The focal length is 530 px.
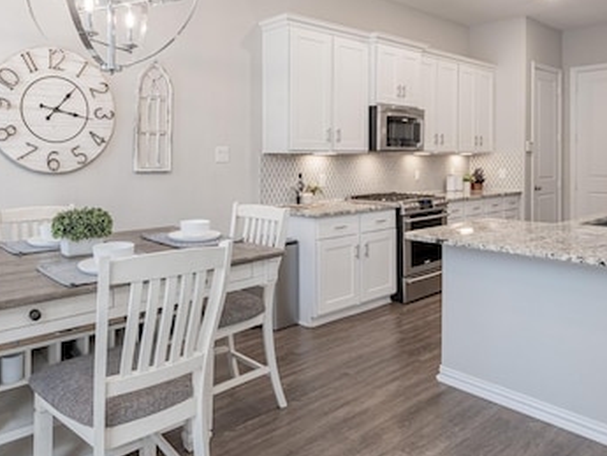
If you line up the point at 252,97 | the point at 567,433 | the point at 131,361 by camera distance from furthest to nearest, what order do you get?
the point at 252,97 > the point at 567,433 > the point at 131,361

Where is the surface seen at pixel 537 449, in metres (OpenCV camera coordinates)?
(1.03, 0.97, 2.51)

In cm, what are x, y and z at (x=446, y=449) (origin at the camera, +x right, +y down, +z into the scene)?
(62, 97, 249)

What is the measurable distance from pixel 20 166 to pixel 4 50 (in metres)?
0.68

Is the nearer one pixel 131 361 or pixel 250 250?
pixel 131 361

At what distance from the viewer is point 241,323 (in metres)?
2.61

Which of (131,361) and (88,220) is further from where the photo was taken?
(88,220)

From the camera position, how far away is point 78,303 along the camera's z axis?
70.8 inches

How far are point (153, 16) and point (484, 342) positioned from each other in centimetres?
295

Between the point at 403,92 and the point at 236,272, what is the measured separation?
3413mm

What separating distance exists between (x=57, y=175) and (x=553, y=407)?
302 cm

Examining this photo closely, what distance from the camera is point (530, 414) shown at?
2.81m

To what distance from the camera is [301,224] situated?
13.6ft

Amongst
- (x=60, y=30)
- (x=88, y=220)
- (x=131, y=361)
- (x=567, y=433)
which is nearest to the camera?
(x=131, y=361)

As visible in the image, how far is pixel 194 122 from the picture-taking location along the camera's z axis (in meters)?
3.89

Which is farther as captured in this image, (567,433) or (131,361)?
(567,433)

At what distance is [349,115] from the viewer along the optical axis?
4.63 metres

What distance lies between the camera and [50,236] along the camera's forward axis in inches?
96.4

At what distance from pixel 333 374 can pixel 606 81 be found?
215 inches

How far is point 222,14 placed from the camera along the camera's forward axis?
3951 mm

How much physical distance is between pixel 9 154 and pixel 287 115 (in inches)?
79.8

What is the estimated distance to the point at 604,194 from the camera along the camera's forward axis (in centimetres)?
673

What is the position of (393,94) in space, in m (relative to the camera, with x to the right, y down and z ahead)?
(0.83, -1.26, 4.97)
